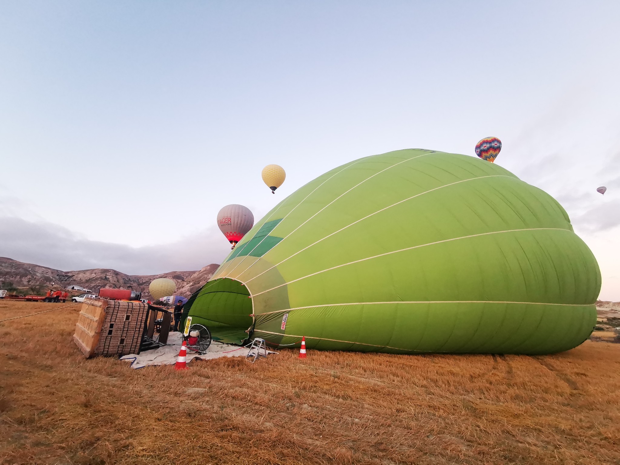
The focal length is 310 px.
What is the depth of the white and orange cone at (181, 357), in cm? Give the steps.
Edge pixels: (182, 341), (181, 369)
Actual size: about 36.6 cm
Size in pixels = sqrt((182 - 181)^2 + (369 - 341)^2) = 28 px
Distance from the camera = focal length * actual size / size in pixels = 310 * 36.6 / 28 = 405.2 cm
